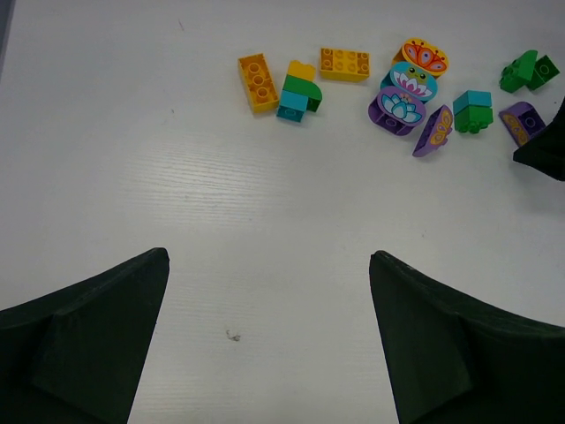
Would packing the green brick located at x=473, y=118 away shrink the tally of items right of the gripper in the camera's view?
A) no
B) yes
B

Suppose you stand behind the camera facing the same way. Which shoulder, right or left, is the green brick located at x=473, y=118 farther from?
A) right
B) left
B

